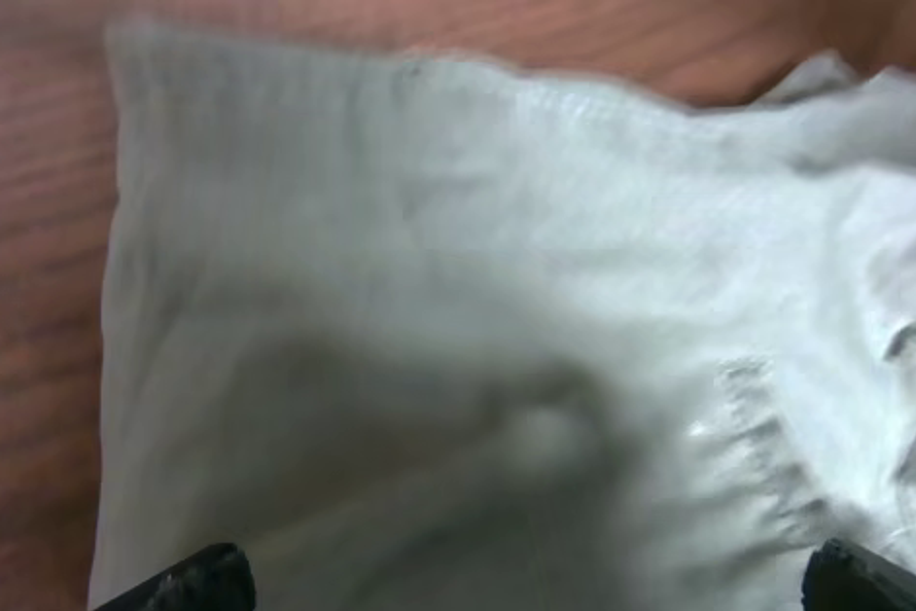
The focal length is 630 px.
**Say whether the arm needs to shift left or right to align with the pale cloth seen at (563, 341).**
Right for the pale cloth seen at (563, 341).

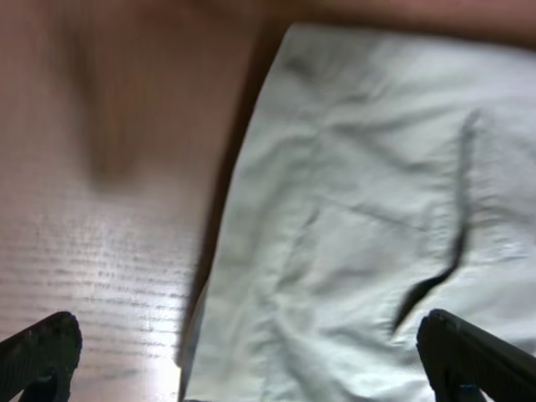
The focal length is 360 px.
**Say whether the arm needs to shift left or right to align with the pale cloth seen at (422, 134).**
Right for the pale cloth seen at (422, 134).

